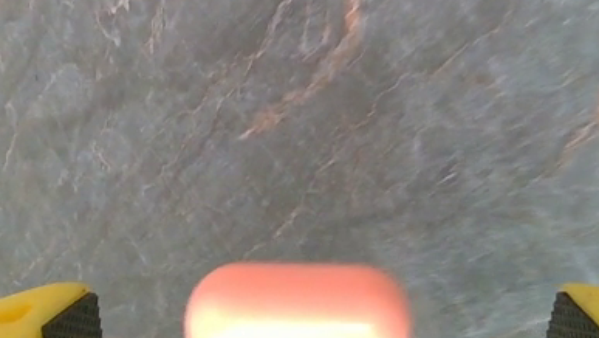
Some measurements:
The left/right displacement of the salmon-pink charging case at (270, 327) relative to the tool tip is 0.014 metres left.
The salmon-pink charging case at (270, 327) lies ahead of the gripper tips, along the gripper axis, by 0.043 metres.
